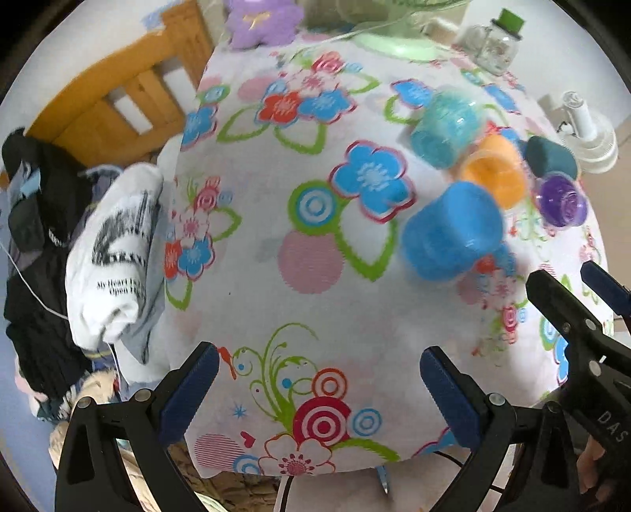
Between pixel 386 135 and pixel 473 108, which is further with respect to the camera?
pixel 386 135

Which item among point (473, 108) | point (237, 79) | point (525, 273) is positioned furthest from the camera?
point (237, 79)

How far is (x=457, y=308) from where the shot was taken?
199 millimetres

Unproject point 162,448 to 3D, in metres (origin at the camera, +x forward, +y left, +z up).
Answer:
(0.043, 0.043, -0.048)

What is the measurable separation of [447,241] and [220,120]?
293 mm

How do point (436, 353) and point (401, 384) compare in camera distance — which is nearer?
point (436, 353)

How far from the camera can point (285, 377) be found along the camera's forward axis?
0.192 meters

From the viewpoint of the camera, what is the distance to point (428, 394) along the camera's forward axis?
18.5cm

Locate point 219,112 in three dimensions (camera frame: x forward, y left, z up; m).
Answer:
(0.249, 0.130, 0.214)

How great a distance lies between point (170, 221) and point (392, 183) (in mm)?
235

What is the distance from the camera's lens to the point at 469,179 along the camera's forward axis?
0.680 ft

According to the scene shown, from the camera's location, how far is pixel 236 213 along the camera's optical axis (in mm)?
220

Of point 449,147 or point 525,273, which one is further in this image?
point 525,273

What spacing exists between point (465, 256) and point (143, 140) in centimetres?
79.5

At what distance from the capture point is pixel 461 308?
19.9 centimetres

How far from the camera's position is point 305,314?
20.2 cm

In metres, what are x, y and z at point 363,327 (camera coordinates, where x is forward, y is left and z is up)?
(0.199, -0.038, -0.044)

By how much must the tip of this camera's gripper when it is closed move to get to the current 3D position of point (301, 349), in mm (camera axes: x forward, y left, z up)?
(66, 13, -28)

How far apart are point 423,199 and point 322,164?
10.8cm

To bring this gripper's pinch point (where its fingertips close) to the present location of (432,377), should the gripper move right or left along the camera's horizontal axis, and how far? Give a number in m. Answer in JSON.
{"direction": "right", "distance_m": 0.052}

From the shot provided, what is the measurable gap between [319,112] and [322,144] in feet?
0.180

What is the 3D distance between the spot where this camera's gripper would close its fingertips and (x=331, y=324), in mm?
71

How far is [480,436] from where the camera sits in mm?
51

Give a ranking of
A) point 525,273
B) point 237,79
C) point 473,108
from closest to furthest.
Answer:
1. point 473,108
2. point 525,273
3. point 237,79

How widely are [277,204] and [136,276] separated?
26.7 centimetres

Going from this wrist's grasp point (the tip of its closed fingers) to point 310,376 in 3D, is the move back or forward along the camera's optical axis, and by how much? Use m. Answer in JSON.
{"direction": "forward", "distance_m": 0.061}

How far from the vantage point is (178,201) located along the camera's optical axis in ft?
0.734
